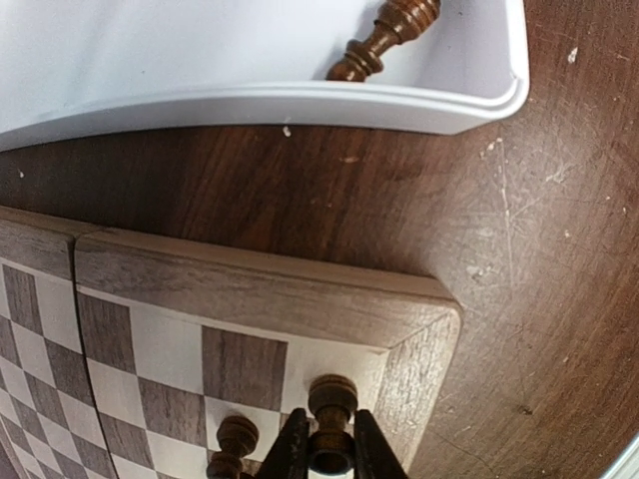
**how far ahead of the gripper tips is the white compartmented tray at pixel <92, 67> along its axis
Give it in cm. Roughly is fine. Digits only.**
7

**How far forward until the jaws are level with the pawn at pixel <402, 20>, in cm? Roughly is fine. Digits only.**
5

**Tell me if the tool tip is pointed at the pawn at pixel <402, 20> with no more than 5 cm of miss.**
no

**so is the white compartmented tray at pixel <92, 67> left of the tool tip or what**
yes

